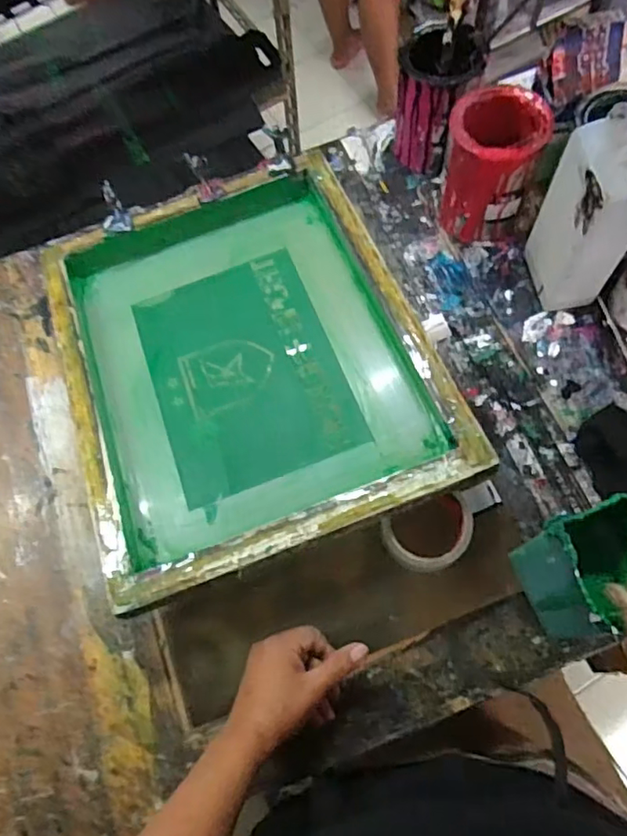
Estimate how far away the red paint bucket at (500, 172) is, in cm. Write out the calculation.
Edge pixels: (528, 90), (449, 237)
Physical span ~ 20.1 cm
Span in the image = sqrt((528 - 449)**2 + (237 - 90)**2) = 167 px
Focal length ~ 580 px
Distance = focal length * physical span / span in the image = 580 * 20.1 / 167 = 69.8 cm
